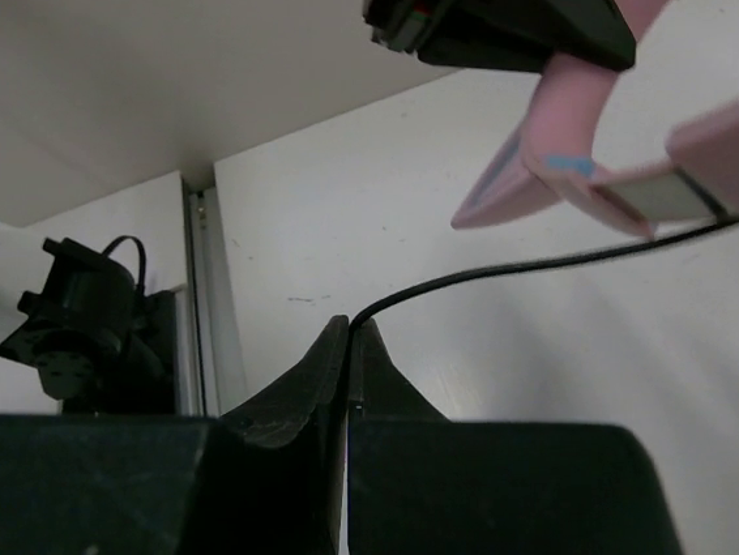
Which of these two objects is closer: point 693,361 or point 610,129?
point 693,361

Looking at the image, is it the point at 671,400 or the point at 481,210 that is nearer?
the point at 481,210

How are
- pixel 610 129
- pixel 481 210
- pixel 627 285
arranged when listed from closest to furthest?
pixel 481 210
pixel 627 285
pixel 610 129

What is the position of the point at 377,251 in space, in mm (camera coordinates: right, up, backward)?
(8, 25, -490)

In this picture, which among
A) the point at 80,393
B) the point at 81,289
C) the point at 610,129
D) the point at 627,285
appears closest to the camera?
the point at 81,289

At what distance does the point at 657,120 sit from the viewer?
0.51 meters

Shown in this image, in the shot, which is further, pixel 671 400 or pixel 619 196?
pixel 671 400

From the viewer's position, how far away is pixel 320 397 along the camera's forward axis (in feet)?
0.29

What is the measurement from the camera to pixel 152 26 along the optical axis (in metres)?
0.51

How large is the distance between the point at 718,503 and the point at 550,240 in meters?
0.23

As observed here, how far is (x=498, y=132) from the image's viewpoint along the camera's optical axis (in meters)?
0.55

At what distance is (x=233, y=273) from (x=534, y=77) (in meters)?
0.42

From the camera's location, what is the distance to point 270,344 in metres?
0.45

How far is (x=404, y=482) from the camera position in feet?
0.10

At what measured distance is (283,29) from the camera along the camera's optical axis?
0.55m

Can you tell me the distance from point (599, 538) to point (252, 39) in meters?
0.60

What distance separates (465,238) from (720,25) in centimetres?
42.7

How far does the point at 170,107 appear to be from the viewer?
0.57 meters

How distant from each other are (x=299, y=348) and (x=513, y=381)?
7.02 inches

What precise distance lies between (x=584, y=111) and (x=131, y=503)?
0.630 feet

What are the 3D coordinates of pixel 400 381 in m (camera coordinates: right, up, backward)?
(0.006, -0.020, -0.097)

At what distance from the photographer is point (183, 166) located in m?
0.63

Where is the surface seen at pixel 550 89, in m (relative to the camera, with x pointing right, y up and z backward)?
(0.067, 0.070, -0.188)
